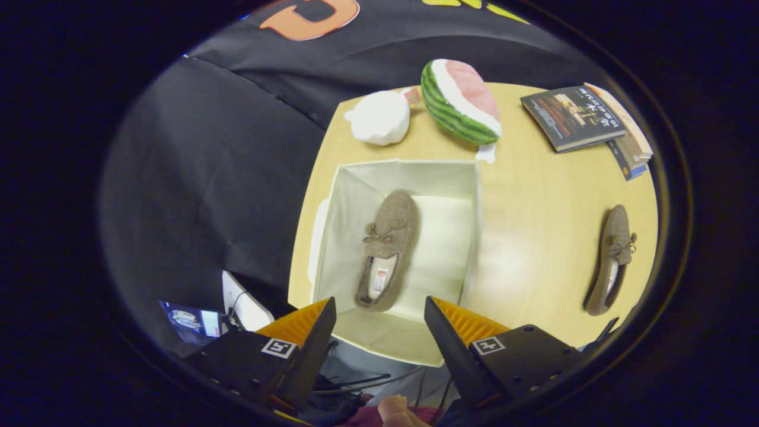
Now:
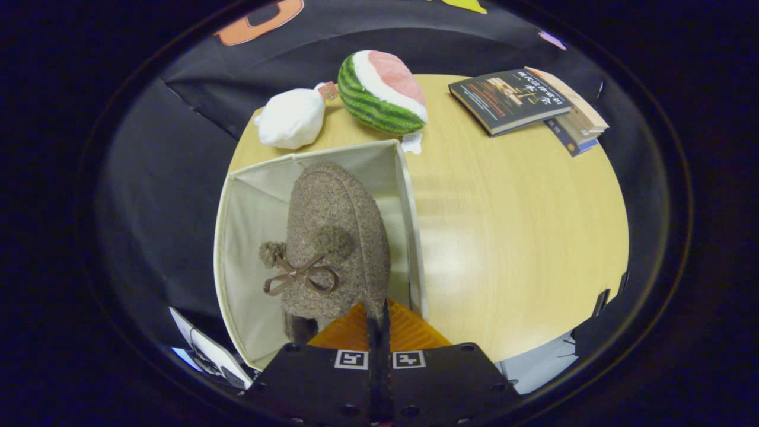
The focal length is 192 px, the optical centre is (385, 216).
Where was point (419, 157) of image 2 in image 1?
[491, 166]
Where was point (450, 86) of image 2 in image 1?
[522, 100]
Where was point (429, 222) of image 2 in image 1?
[492, 224]
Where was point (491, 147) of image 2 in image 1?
[555, 163]
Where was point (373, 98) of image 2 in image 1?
[455, 112]
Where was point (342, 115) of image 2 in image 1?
[425, 119]
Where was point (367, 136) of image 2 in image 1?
[448, 142]
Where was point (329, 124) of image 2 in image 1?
[414, 126]
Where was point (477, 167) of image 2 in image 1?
[539, 181]
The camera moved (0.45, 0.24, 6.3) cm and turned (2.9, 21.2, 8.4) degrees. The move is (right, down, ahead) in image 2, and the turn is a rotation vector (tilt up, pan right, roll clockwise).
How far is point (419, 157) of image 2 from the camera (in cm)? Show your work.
Match in image 1: (491, 166)
Lens distortion: too large to triangulate
Estimated depth ≈ 30.9 cm
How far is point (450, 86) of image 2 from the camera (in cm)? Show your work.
Match in image 1: (522, 100)
Lens distortion: too large to triangulate
Estimated depth ≈ 31.5 cm
